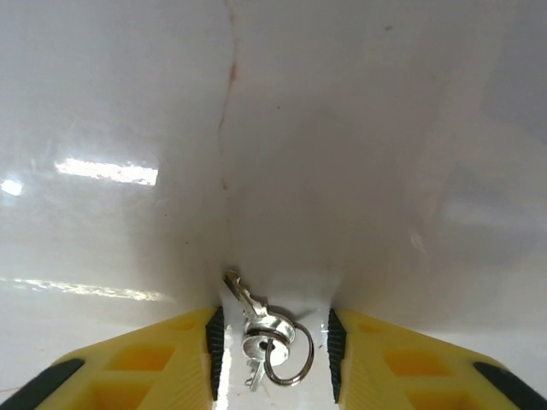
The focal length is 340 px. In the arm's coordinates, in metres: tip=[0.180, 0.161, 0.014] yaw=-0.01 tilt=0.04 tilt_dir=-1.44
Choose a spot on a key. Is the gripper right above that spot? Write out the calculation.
Key: pixel (270, 326)
Where the gripper would land: (276, 325)
Gap right in the picture ≈ -0.002 m
Gap up in the picture ≈ 0.000 m
Picture right, in the arm's axes = (cos(yaw), sin(yaw)) = (cos(-0.01), sin(-0.01)) = (1.000, -0.010)
Picture up, in the arm's axes = (-sin(yaw), cos(yaw)) = (0.010, 1.000)
Move = gap right × picture right + gap up × picture up = -0.002 × (1.000, -0.010) + 0.000 × (0.010, 1.000) = (-0.002, 0.000) m
Goal = tip + move = (0.180, 0.161) + (-0.002, 0.000) = (0.178, 0.161) m
Distance to move = √((-0.002)² + 0.000²) = 0.002 m
Lined up (within 0.02 m)? 0.002 < 0.02, so yes
